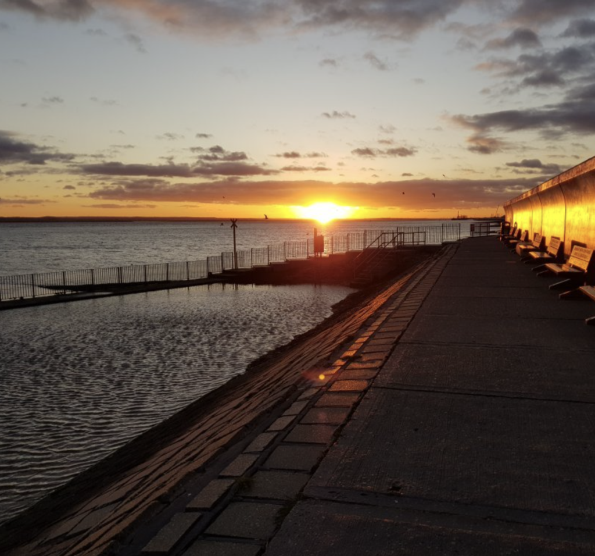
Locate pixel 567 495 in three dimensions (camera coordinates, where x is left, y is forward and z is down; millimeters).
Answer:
(-1605, 3191, 1294)

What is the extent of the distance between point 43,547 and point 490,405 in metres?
4.09

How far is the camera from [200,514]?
10.3ft

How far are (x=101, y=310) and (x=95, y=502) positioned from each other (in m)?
18.8

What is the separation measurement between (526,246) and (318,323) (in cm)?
833

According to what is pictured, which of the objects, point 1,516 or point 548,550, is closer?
point 548,550

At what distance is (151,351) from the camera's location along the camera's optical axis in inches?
579

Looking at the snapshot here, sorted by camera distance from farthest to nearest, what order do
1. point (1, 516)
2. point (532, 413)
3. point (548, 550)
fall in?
1. point (1, 516)
2. point (532, 413)
3. point (548, 550)

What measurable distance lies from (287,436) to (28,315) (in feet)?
70.1

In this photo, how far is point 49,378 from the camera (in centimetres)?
1212

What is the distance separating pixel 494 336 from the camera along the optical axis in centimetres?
750

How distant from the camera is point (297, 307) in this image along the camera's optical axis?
23.5m

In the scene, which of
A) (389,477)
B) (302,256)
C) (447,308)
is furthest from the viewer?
(302,256)

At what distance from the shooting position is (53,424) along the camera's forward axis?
9.31 metres

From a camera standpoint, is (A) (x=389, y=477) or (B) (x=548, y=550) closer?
(B) (x=548, y=550)

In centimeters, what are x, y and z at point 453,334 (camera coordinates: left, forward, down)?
(-224, 770, 80)

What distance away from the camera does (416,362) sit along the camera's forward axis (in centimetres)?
621

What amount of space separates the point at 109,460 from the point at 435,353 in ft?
15.7

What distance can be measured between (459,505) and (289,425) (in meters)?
1.70

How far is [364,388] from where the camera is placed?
5277 millimetres

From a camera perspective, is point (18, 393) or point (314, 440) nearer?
point (314, 440)

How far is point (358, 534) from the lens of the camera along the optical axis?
2830 millimetres

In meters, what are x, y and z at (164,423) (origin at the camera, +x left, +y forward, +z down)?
(2.19, 8.82, 2.39)
